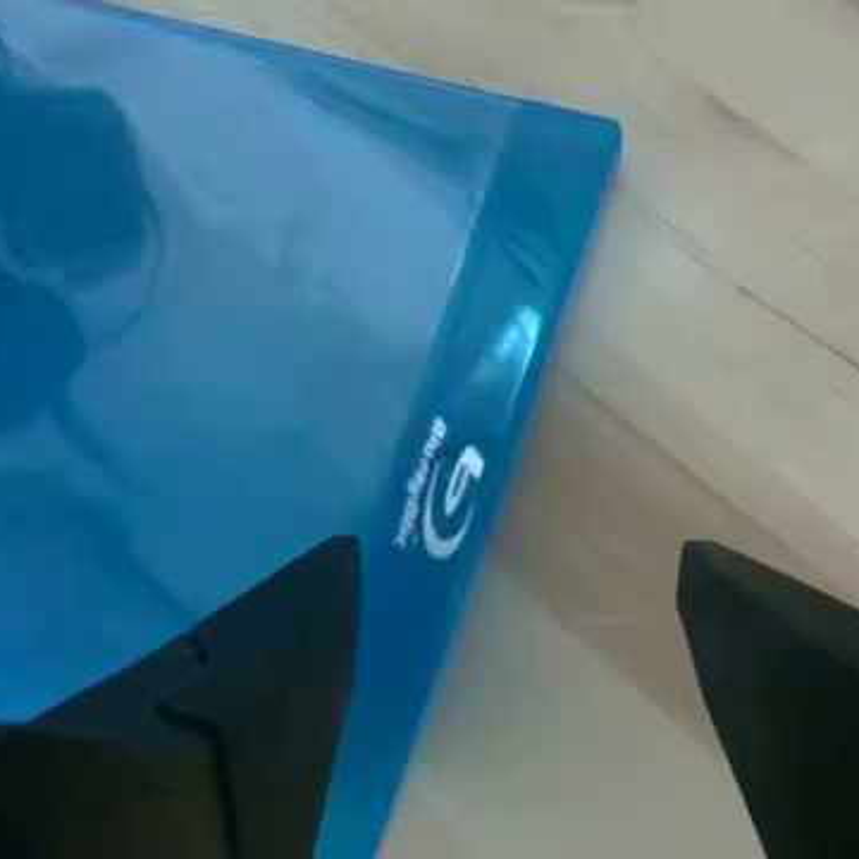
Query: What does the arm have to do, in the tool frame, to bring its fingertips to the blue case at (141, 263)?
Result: left by 7.1 cm / up by 3.4 cm / forward by 5.8 cm
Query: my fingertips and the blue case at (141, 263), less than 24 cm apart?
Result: yes
